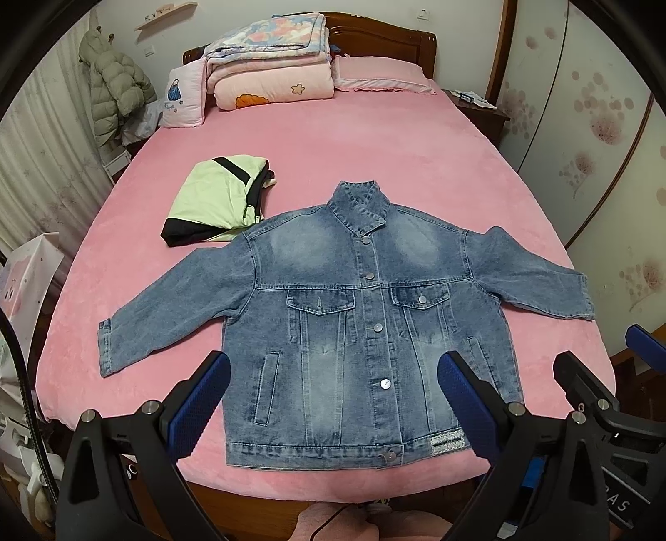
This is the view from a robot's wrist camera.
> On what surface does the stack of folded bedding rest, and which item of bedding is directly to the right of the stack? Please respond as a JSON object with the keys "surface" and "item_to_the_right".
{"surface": "bed", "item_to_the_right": "pink pillow"}
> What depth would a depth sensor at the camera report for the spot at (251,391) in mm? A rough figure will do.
Roughly 385 mm from the viewpoint.
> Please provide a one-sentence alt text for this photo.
A robotic gripper setup faces a bed on which clothing has been laid out in a bedroom.
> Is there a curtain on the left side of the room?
Yes, a light-coloured curtain hangs on the left side of the room.
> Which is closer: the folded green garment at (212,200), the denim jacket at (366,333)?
The denim jacket, by the look of it.
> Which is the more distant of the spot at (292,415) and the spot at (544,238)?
The spot at (544,238) is the farther one.
